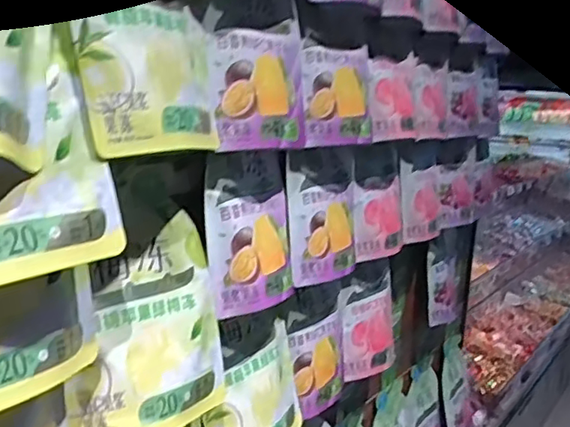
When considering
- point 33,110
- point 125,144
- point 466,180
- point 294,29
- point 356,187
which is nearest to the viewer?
point 33,110

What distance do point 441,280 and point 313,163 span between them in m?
0.44

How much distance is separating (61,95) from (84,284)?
0.388 ft

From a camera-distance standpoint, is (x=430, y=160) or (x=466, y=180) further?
(x=466, y=180)

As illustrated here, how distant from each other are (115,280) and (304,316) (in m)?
0.26

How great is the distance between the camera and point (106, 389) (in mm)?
404

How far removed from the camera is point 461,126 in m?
0.96

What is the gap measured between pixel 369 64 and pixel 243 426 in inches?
16.43

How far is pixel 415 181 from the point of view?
0.84 metres

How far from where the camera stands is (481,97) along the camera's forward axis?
104.1 cm

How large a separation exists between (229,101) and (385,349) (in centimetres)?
42.8

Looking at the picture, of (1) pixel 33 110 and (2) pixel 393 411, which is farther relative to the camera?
(2) pixel 393 411

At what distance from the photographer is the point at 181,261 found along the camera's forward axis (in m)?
0.46

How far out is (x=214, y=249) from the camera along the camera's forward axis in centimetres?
48.4

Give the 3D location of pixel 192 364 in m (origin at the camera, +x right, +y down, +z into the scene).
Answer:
(-0.068, 0.111, 0.439)

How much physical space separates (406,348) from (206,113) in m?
0.63

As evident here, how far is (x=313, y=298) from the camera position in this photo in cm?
63.8

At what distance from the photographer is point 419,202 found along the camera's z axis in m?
0.84

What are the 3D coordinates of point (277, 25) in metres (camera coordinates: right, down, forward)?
(-0.007, -0.165, 0.523)

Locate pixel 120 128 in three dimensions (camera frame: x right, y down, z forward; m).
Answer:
(-0.100, -0.052, 0.364)

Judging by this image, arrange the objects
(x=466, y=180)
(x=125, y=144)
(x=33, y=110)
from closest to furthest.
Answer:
(x=33, y=110), (x=125, y=144), (x=466, y=180)

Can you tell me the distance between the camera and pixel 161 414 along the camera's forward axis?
417 mm

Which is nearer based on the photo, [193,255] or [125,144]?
[125,144]
